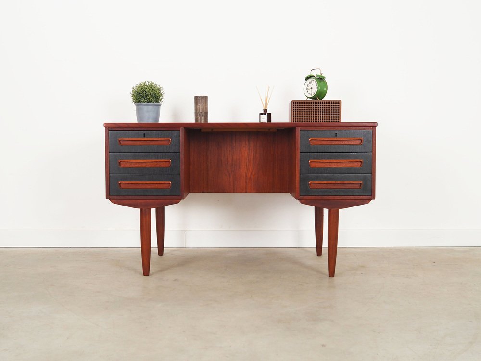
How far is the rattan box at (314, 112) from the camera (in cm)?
226.6
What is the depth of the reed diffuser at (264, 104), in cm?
234.0
